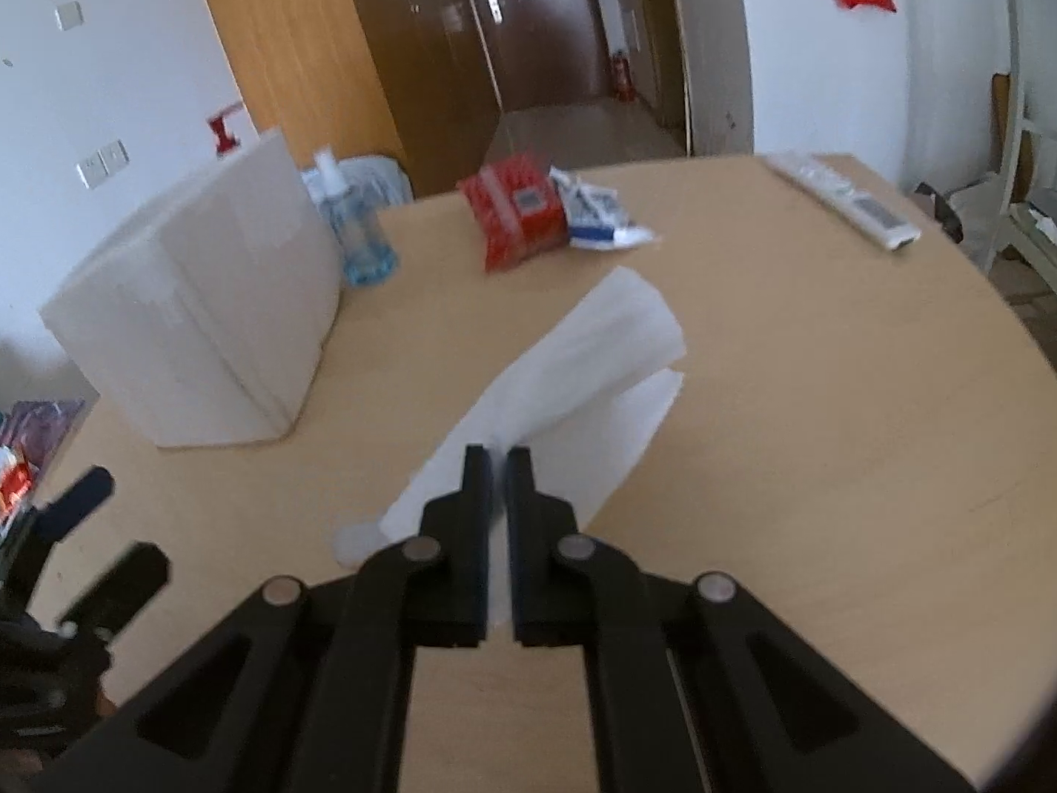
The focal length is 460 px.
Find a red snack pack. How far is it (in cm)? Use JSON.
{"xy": [517, 207], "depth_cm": 35.1}
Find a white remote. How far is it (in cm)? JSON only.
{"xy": [809, 173], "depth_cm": 33.4}
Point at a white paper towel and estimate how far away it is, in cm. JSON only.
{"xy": [587, 398], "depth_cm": 13.3}
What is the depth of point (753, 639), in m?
0.052
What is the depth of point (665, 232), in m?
0.345
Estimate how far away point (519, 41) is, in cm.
319.1
